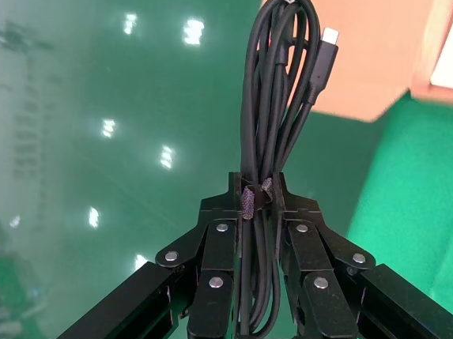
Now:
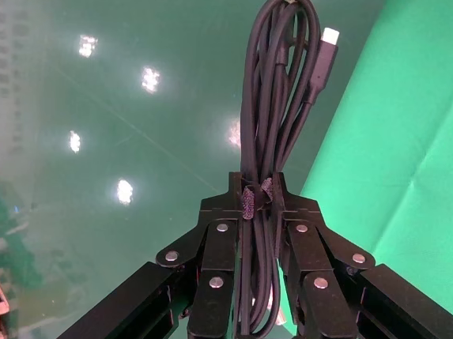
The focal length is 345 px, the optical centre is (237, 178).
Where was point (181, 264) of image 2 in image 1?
on the gripper
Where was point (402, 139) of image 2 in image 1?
[417, 246]
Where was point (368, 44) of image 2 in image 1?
[375, 160]
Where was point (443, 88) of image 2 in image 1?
[449, 200]
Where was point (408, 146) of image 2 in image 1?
[424, 253]
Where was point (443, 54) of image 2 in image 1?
[444, 170]
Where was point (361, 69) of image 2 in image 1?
[372, 182]
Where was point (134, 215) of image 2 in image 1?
hidden
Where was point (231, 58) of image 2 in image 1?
hidden
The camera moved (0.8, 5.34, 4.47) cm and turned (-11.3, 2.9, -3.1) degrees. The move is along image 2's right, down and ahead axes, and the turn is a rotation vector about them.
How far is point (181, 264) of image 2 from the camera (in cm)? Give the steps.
Match in image 1: it moves with the camera, so can't triangulate
Estimated depth ≈ 10.5 cm
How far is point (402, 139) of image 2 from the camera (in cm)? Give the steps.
Match in image 1: (417, 246)
Lens distortion: small
Corrected for the turn = (417, 246) rotated by (11.3, -2.9, 3.1) degrees = (390, 185)
Shift in y = 185 - 139 = 46 px
Pixels from centre = 185 - 178 = 7 px
Depth = (focal length · move down - pixels from centre · move ahead) / shift = (345 · 5.34 - 7 · 4.47) / 46 = (1842.3 - 31.29) / 46 = 1811.01 / 46 = 39.4 cm
